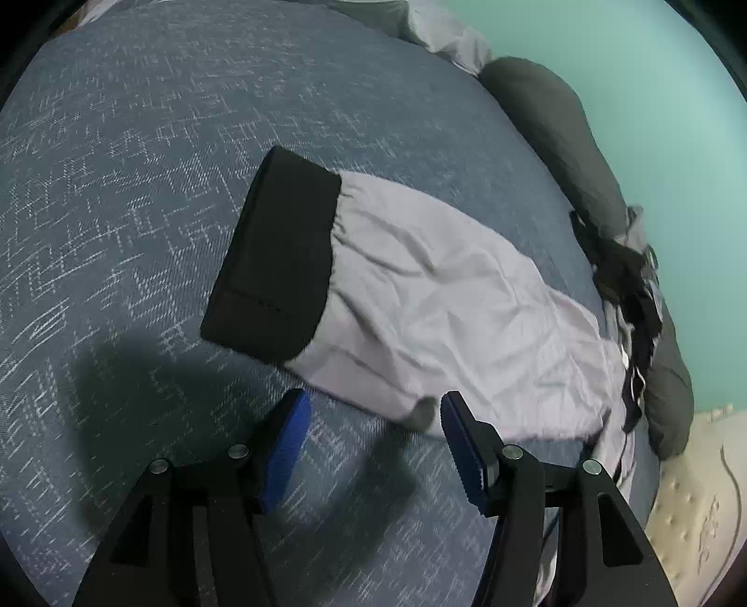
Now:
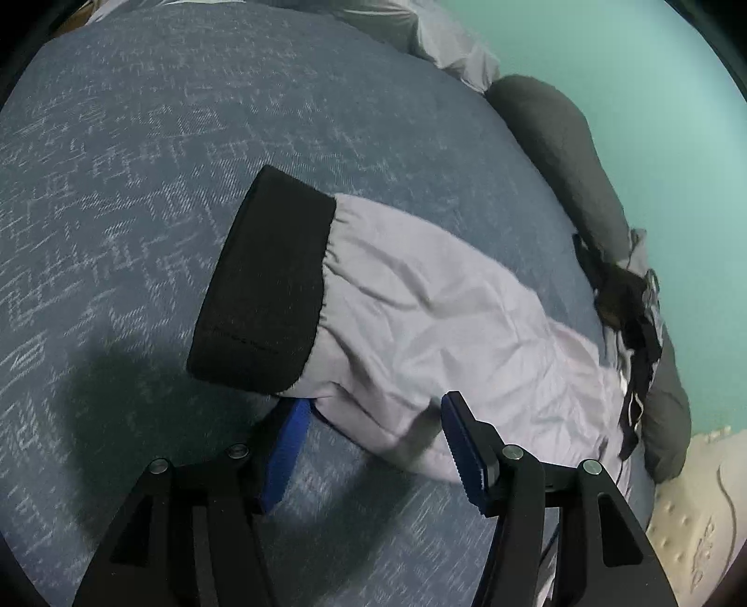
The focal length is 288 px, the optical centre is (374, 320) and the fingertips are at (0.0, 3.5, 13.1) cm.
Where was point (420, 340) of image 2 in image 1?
[426, 303]
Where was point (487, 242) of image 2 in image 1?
[484, 213]
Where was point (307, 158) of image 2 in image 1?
[312, 137]
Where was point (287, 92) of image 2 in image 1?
[288, 78]
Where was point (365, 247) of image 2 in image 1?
[370, 219]
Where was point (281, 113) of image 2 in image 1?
[284, 98]
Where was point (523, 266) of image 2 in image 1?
[520, 239]
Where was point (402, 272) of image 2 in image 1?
[406, 241]
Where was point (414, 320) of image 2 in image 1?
[419, 285]
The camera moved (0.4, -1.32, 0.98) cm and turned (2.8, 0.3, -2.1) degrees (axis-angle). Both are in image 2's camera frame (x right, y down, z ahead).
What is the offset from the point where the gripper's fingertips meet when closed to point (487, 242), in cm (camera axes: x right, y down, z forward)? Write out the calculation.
Match in image 1: (484, 213)
Lens distortion: too large to triangulate
Estimated depth ≈ 25.2 cm
Right of the camera ≈ 10.7 cm
Down from the camera ≈ -7.4 cm
From the fingertips = (right, down, depth) - fingertips = (10.7, -7.4, 25.2) - (0.0, 3.5, 13.1) = (10.7, -10.9, 12.1) cm
Between the fingers? no
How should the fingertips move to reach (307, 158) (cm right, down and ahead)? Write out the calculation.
Match in image 1: (312, 137)
Lens distortion: too large to triangulate
Estimated depth ≈ 14.6 cm
Right of the camera ≈ -3.9 cm
Down from the camera ≈ -9.5 cm
From the fingertips = (right, down, depth) - fingertips = (-3.9, -9.5, 14.6) - (0.0, 3.5, 13.1) = (-3.9, -13.0, 1.5) cm
Between the fingers? no
